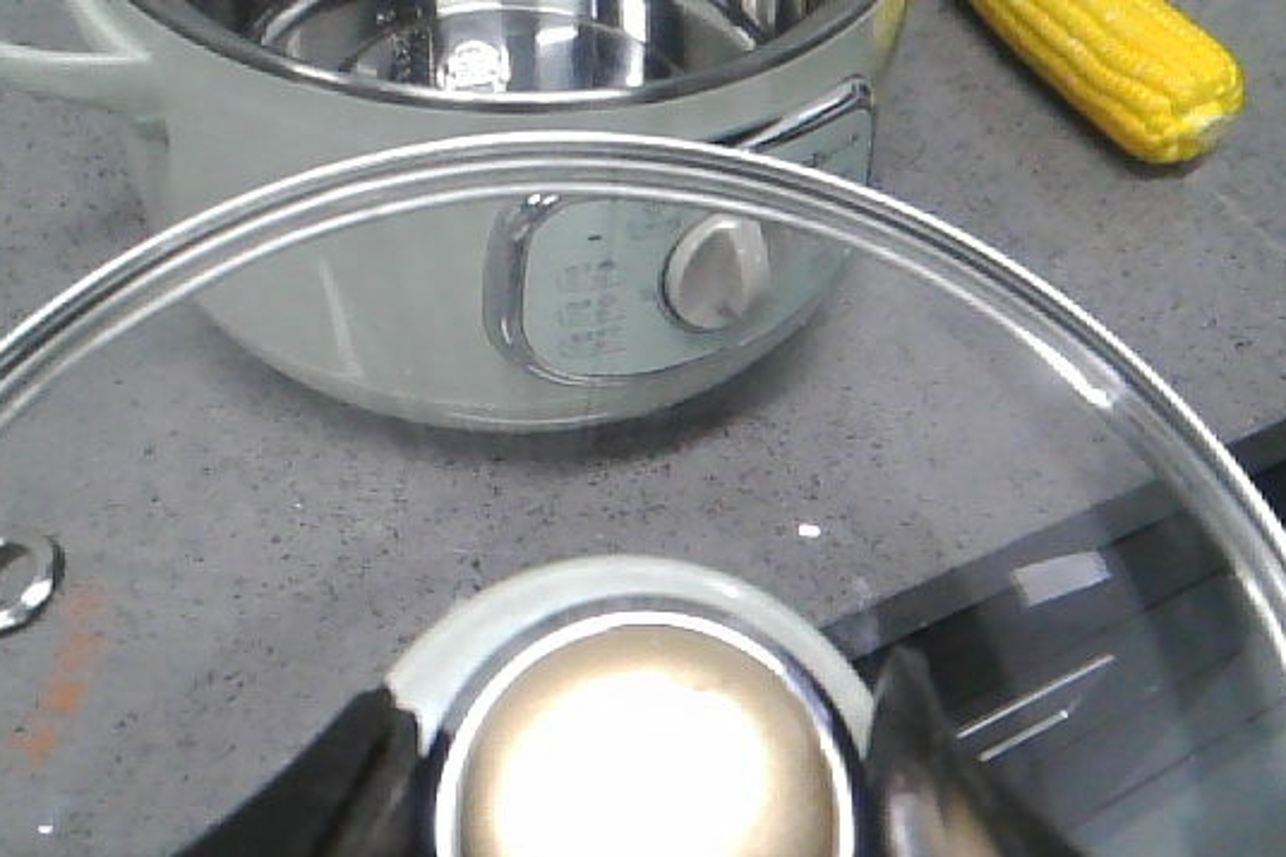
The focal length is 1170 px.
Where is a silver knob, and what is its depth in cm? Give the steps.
Location: (720, 262)
Opposite edges: (665, 272), (768, 272)
Apparent size = 768 - 665 = 103 px
Physical size: about 2.9 cm
Depth = focal length * physical size / apparent size = 1170 * 2.9 / 103 = 32.9 cm
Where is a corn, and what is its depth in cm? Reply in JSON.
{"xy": [1131, 61], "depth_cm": 47.2}
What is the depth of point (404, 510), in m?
0.367
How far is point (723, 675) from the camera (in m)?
0.116
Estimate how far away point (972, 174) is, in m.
0.486
